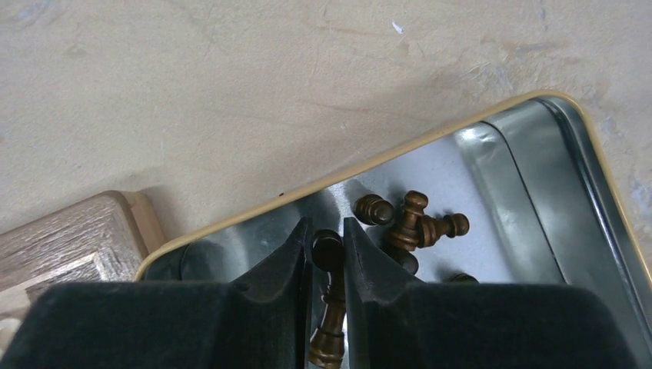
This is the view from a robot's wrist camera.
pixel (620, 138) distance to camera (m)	0.193
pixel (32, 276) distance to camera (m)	0.143
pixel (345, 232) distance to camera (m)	0.121
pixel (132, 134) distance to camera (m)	0.173
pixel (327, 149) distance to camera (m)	0.180
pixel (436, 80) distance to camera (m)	0.187
